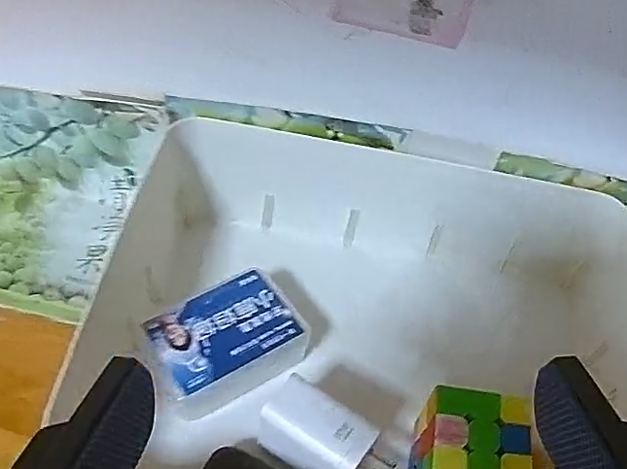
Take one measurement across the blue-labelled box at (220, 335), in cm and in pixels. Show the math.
Real span ≈ 6.3 cm
Endpoints: (197, 293), (251, 390)
Apparent span = √((251 - 197)² + (390 - 293)²) = 111 px
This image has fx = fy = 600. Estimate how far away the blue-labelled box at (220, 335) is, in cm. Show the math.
Depth = focal length · real span / apparent span = 600 · 6.3 / 111 = 34.1 cm
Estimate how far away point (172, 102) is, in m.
0.354
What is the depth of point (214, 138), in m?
0.367
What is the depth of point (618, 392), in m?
0.328
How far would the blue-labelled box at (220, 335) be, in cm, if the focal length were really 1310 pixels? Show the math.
Depth = focal length · real span / apparent span = 1310 · 6.3 / 111 = 74.4 cm
